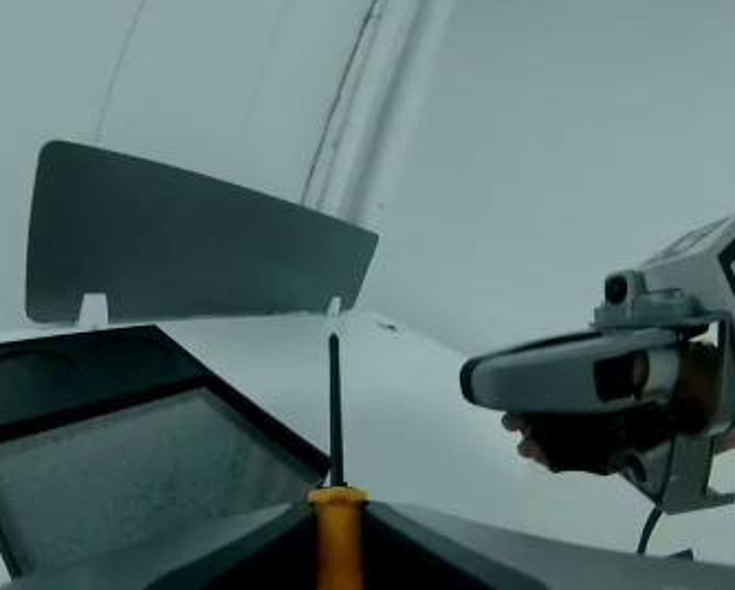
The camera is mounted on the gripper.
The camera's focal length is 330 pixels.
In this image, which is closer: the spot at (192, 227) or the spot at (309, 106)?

The spot at (192, 227) sits closer.

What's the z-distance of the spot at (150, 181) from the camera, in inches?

Estimated at 15.8 inches.

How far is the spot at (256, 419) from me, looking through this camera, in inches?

10.0 inches.

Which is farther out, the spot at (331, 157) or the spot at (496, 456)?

The spot at (331, 157) sits farther back.

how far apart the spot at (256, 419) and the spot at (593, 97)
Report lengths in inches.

It's about 46.5 inches.

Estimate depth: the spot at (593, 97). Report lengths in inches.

I'd say 32.9 inches.

